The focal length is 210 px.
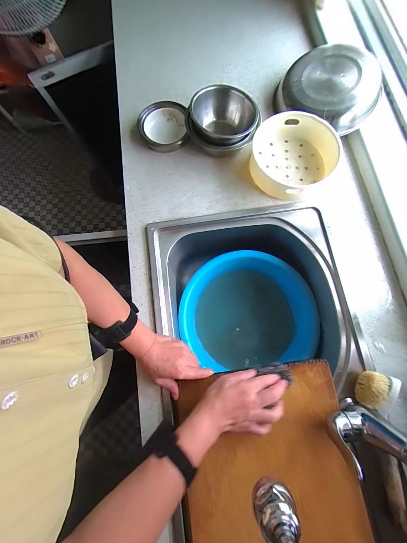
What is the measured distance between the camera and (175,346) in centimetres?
41.4

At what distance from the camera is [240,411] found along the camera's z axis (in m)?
0.35

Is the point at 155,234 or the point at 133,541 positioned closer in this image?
the point at 133,541

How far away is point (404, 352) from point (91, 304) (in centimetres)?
59.8

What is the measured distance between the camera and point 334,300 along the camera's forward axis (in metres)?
0.47

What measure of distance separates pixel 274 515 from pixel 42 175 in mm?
1875

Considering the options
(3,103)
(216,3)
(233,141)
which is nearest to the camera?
(233,141)

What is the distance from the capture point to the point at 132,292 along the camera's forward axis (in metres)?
0.47

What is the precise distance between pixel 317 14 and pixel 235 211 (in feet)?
2.16

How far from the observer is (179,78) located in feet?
2.46

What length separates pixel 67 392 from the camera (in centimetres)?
21.4

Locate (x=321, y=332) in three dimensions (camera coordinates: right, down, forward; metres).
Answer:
(0.275, 0.142, 0.496)

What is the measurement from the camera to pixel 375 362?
1.402ft

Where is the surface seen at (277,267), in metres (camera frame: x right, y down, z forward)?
(0.195, -0.011, 0.560)

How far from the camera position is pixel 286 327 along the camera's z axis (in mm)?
552

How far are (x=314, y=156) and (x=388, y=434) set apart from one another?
1.885 feet

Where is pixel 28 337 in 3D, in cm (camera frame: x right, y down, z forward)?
(-15.1, 5.7, 18.3)

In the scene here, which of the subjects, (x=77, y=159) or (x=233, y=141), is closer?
(x=233, y=141)

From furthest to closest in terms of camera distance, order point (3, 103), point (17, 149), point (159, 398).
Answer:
point (17, 149), point (3, 103), point (159, 398)

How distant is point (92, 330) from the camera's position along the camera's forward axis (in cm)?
35.1

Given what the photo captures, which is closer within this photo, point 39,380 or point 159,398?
point 39,380

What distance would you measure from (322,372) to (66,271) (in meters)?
0.47

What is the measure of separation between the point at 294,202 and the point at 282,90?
32.4cm
